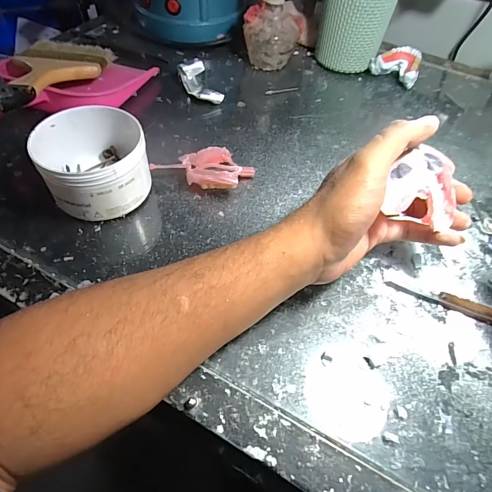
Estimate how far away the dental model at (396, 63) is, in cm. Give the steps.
Edges: (371, 58), (417, 78)
Physical size ≈ 7.1 cm
Size in pixels = sqrt((417 - 371)^2 + (78 - 58)^2) = 50 px
Focal length ≈ 350 px
Depth = focal length * physical size / size in pixels = 350 * 7.1 / 50 = 49.7 cm
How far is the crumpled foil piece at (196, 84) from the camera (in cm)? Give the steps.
Edges: (189, 62), (217, 104)
Physical size ≈ 6.5 cm
Size in pixels = sqrt((217 - 189)^2 + (104 - 62)^2) = 50 px
Depth = focal length * physical size / size in pixels = 350 * 6.5 / 50 = 45.5 cm
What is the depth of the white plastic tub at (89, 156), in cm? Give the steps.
Edges: (27, 152), (147, 152)
Physical size ≈ 11.0 cm
Size in pixels = 147 - 27 = 120 px
Depth = focal length * physical size / size in pixels = 350 * 11.0 / 120 = 32.1 cm
